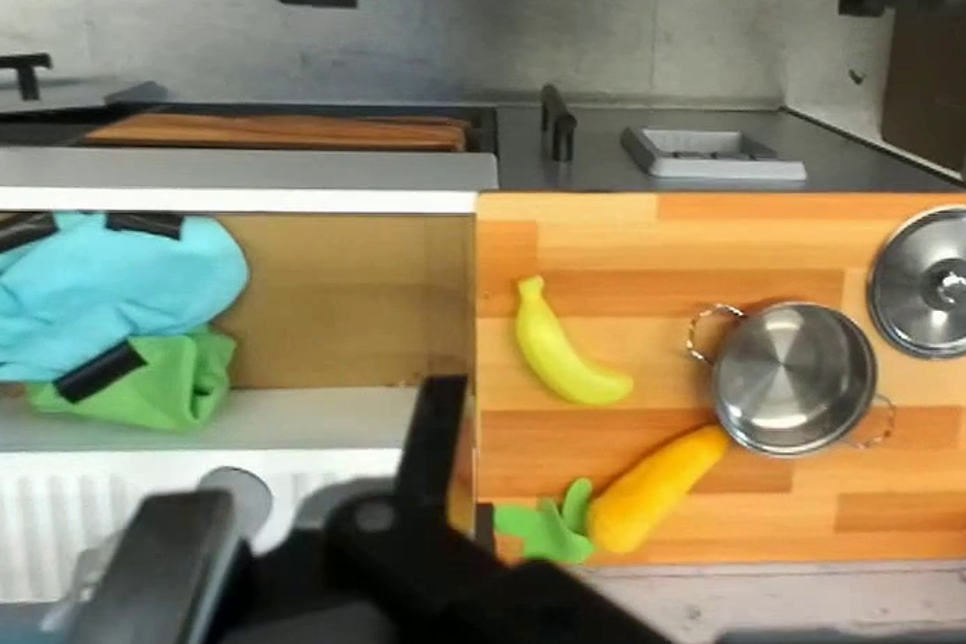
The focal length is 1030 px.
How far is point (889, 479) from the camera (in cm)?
66.6
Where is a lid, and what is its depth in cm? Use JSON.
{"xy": [917, 272], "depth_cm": 62.2}
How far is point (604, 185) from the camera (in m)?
0.632
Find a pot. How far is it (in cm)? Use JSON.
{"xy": [795, 378], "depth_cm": 63.6}
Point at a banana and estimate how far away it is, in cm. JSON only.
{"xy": [560, 350], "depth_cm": 59.9}
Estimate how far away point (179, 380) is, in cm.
65.1
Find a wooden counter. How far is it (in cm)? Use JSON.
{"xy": [959, 511], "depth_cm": 67.7}
